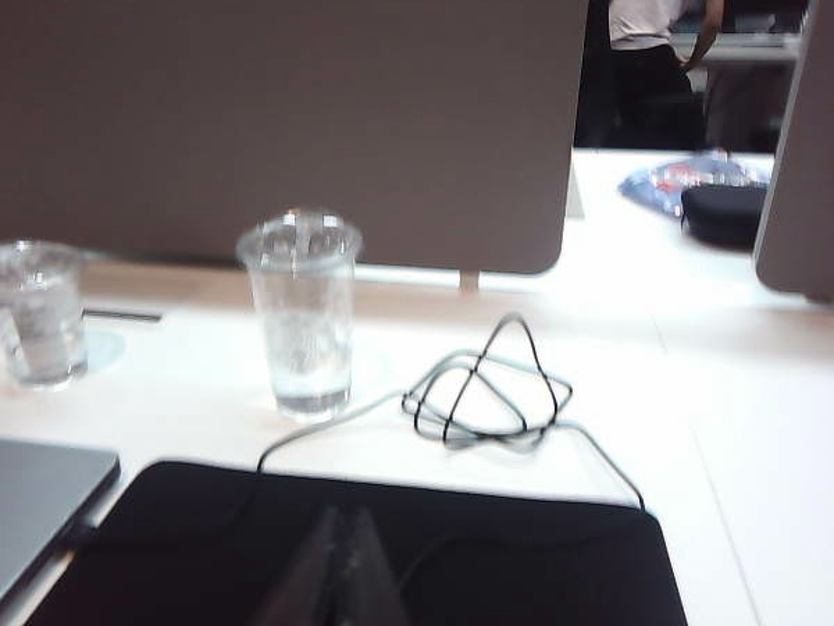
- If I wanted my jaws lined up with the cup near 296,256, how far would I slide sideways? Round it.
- left by 8 centimeters
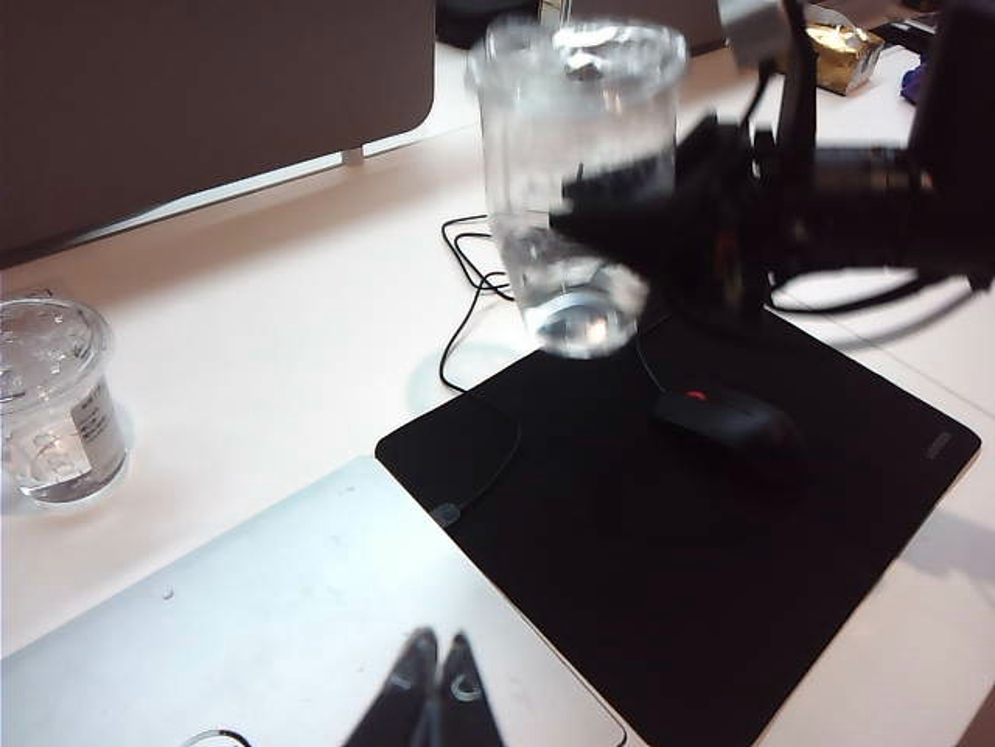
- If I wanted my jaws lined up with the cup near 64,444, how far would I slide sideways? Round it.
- left by 24 centimeters
